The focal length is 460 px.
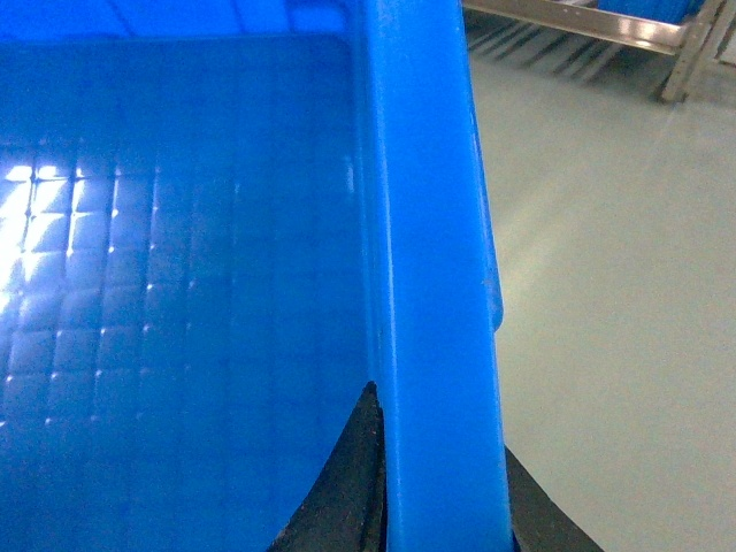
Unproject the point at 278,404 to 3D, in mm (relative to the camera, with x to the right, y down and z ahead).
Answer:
(-46, 56, 216)

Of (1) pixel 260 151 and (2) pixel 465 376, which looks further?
(1) pixel 260 151

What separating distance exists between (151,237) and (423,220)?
208 mm

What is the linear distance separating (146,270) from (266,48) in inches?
5.62

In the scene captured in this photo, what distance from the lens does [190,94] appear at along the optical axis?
0.844 feet

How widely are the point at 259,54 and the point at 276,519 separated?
24.4cm

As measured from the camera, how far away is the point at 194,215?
240 mm

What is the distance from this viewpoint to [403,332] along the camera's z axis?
68 millimetres

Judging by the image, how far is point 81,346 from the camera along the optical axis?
0.22 meters

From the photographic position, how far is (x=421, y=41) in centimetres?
8.0

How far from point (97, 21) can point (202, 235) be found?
0.461 feet

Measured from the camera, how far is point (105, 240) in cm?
23.8

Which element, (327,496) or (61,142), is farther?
(61,142)

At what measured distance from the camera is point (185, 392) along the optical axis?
0.22 meters

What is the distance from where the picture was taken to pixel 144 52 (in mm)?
265

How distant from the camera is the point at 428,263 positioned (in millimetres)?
69

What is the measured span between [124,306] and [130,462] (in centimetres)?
7.4

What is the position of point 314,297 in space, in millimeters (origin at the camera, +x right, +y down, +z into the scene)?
(-31, 6, 231)

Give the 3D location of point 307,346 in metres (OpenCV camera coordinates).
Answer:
(-0.033, 0.030, 0.223)

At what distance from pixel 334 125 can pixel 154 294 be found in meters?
0.13

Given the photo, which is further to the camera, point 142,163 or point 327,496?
point 142,163
